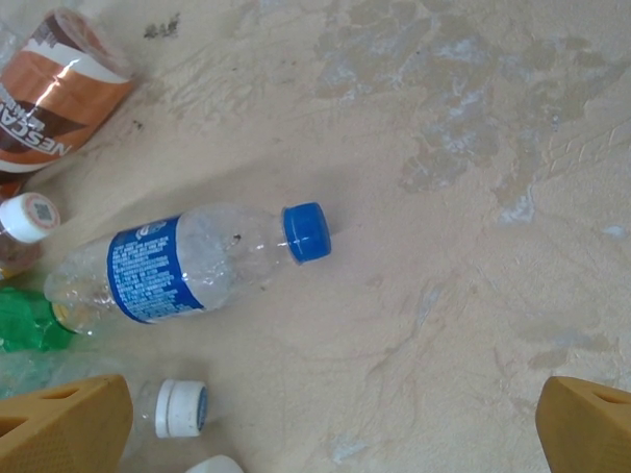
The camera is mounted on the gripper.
Would pulling the green bottle @ (31, 327) to the left bring it closer to the centre of the photo?

no

Would the blue-capped bottle @ (188, 263) have to move rightward in the image to sit directly above or below the green bottle @ (31, 327)?

no

Turned upside down by a half turn, would the image show the blue-capped bottle @ (188, 263) in its right half?

yes

